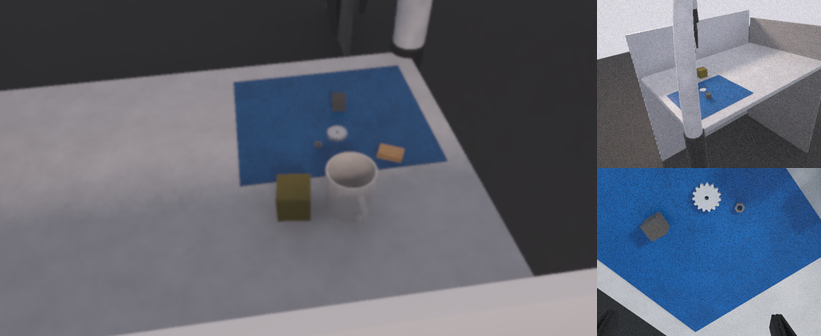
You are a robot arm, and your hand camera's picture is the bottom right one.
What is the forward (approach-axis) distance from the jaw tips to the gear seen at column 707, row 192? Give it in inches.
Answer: 9.6
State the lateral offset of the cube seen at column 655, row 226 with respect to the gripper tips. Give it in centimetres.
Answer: 7.8 to the left
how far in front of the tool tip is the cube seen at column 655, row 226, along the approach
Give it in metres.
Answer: 0.226
